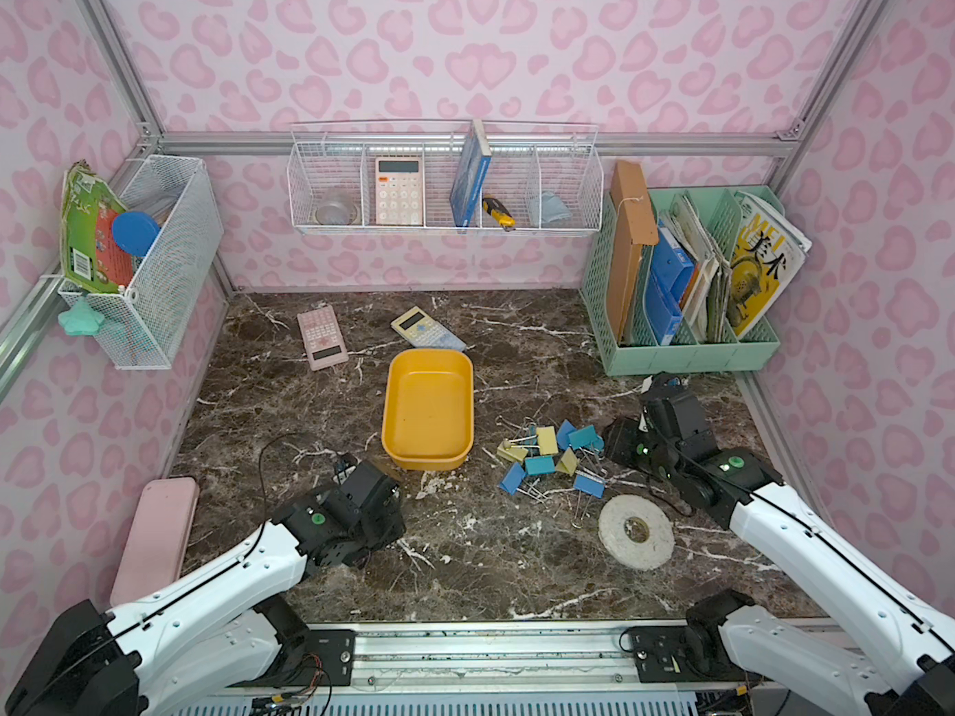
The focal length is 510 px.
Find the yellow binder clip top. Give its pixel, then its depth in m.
(547, 438), 0.946 m
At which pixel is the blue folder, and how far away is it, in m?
(670, 271), 0.984 m
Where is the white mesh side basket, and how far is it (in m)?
(181, 194), 0.837 m
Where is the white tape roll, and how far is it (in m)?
(648, 554), 0.834 m
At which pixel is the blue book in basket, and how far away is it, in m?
(471, 174), 0.891 m
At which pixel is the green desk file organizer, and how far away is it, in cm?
(677, 280), 97.5 cm
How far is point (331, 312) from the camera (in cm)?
117.9
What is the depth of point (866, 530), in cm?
85.4
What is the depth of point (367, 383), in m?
1.071
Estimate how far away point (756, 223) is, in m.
1.009
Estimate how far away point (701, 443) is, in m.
0.614
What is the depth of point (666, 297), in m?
0.991
